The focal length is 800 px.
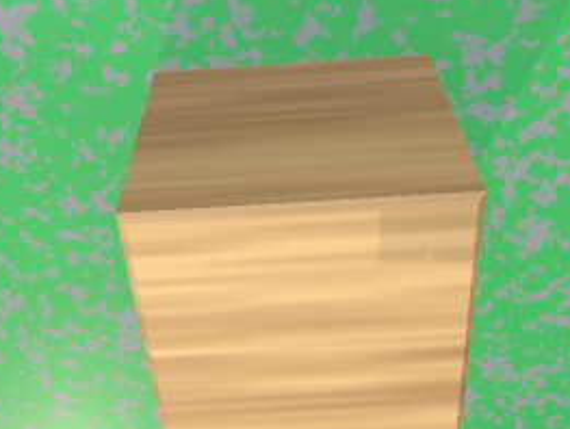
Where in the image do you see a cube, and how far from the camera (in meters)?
(304, 256), 0.111 meters

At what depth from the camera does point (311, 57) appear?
0.488ft

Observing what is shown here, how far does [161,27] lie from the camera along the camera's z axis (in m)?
0.145

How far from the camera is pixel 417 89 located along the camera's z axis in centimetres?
13.5

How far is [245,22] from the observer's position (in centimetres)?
14.5

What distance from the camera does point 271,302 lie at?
0.116 meters

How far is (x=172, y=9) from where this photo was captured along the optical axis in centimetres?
14.3
